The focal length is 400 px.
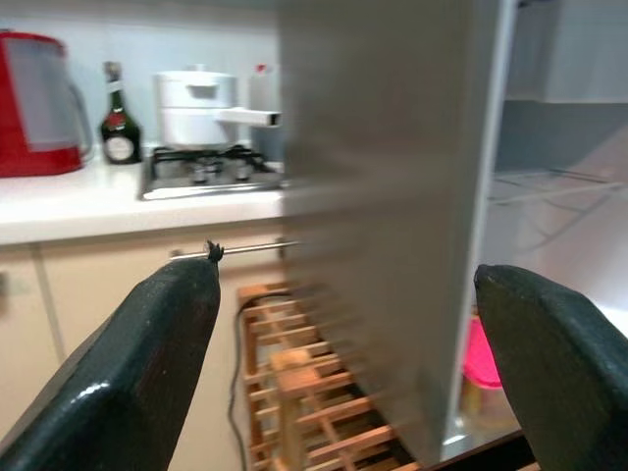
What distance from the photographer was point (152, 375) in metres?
0.062

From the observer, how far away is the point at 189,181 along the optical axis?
761 mm

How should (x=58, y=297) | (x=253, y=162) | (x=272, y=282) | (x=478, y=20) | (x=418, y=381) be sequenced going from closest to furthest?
(x=478, y=20) < (x=418, y=381) < (x=58, y=297) < (x=272, y=282) < (x=253, y=162)

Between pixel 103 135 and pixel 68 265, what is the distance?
48.8cm

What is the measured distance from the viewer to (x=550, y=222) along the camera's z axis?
2.053 feet

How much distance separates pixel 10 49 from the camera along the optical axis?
805 millimetres

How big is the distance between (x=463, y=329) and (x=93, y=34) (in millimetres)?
1128

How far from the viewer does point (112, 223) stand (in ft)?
2.053

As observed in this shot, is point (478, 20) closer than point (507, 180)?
Yes

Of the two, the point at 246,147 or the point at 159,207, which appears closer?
the point at 159,207

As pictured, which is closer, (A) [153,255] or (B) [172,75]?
(A) [153,255]

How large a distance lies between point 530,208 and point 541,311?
612 mm

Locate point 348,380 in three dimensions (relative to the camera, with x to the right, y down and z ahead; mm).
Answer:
(40, 182, 507)

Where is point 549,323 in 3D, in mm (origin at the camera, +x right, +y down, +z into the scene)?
(42, 15, 71)

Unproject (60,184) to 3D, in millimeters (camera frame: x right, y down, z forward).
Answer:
(-521, -106, 802)

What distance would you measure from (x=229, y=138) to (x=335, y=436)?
74.4 cm

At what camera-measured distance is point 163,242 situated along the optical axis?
0.674 metres

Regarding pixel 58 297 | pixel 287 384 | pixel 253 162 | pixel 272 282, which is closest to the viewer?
pixel 287 384

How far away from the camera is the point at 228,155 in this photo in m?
1.007

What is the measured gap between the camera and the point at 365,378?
47.8 centimetres

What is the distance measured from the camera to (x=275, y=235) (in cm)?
75.3

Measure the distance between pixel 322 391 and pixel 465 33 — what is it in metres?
0.416

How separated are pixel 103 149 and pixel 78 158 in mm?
81
